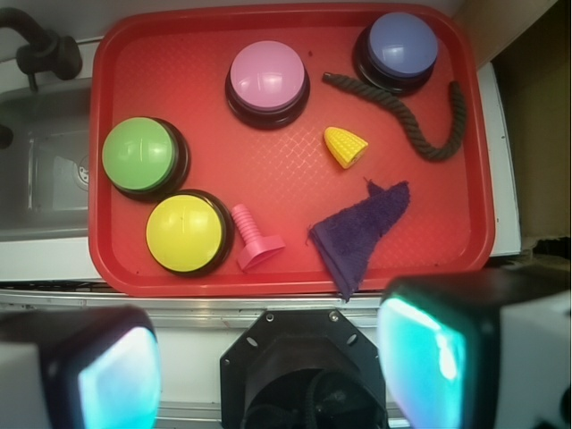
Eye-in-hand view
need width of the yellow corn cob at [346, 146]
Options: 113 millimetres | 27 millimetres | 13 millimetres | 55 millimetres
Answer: 27 millimetres
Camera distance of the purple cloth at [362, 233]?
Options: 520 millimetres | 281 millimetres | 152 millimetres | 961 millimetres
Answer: 281 millimetres
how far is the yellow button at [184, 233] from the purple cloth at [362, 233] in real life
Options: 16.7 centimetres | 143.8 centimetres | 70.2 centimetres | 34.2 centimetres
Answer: 16.7 centimetres
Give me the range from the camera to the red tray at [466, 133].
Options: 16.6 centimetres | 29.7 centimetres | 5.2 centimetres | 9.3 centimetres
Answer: 29.7 centimetres
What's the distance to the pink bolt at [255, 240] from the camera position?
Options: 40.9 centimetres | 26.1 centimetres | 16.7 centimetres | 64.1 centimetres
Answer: 26.1 centimetres
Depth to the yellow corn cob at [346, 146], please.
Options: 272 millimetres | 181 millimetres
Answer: 272 millimetres
